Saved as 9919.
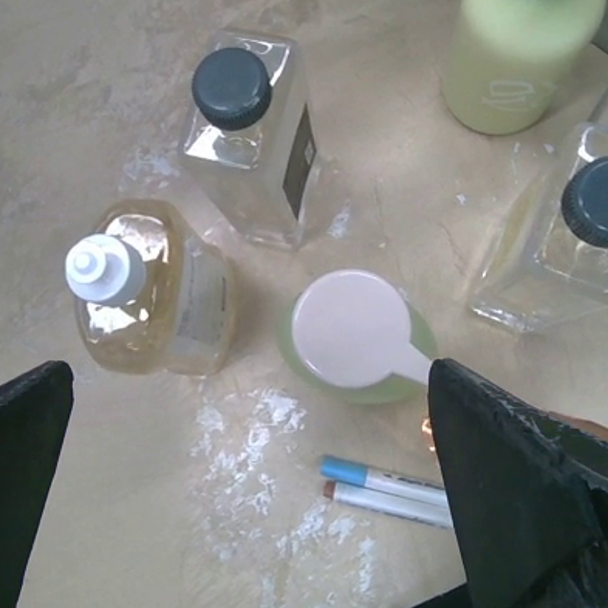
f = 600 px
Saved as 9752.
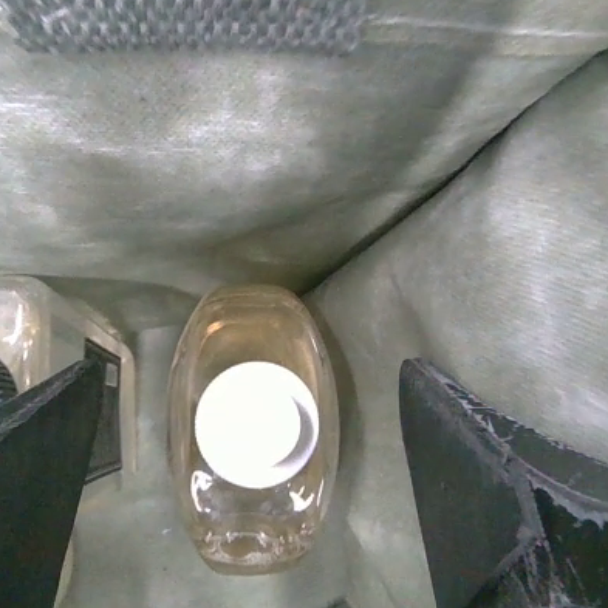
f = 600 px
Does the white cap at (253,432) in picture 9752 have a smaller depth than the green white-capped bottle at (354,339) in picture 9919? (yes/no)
yes
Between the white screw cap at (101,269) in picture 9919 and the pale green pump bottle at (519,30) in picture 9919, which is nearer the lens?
the white screw cap
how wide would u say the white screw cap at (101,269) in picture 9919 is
34 mm
